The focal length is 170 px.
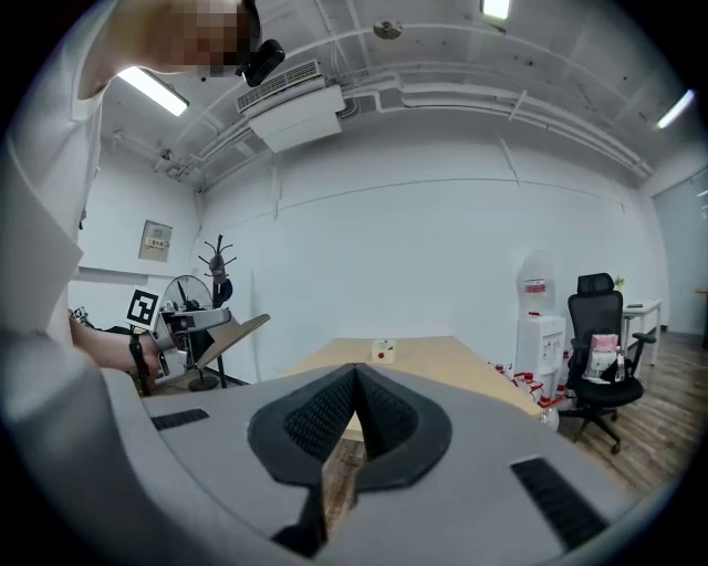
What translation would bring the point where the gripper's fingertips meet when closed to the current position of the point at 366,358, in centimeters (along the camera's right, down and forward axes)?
(7.2, 41.3, 82.5)

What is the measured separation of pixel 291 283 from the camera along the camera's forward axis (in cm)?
164.6

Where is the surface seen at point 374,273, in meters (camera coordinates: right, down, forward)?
(0.164, -0.056, 1.444)

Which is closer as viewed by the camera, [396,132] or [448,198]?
[448,198]

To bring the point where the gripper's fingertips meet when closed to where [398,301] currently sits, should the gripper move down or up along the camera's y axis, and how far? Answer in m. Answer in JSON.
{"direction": "down", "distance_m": 0.126}

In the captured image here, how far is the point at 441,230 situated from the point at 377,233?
56.8 cm

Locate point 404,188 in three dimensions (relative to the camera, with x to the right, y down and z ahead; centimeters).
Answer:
(46.2, -87.1, 143.9)

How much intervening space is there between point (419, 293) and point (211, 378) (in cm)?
281.0

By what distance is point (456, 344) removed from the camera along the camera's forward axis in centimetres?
101.7

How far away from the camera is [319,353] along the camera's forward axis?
106.3cm

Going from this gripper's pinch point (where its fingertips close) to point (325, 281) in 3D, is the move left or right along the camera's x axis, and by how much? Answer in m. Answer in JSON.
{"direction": "left", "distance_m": 0.274}

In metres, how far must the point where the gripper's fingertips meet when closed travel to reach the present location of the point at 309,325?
1.573

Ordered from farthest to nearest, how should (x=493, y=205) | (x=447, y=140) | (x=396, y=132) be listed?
(x=396, y=132), (x=447, y=140), (x=493, y=205)

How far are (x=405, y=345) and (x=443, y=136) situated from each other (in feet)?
7.076

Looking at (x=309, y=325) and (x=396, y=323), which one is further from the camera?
(x=309, y=325)

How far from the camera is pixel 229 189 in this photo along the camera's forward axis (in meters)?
2.109

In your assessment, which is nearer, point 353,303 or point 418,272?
point 418,272

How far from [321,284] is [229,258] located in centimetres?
147.6

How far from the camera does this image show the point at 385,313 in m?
1.394

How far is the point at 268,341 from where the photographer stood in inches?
66.15

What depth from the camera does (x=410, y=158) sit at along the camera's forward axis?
4.748 feet

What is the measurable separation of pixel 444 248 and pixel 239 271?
2.302 m

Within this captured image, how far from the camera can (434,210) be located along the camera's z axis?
135.6 centimetres

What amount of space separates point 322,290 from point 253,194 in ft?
5.585

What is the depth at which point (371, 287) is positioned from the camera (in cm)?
144.2

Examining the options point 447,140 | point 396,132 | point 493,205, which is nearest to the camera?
point 493,205

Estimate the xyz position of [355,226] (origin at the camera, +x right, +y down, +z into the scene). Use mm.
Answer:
(0, -507, 1523)
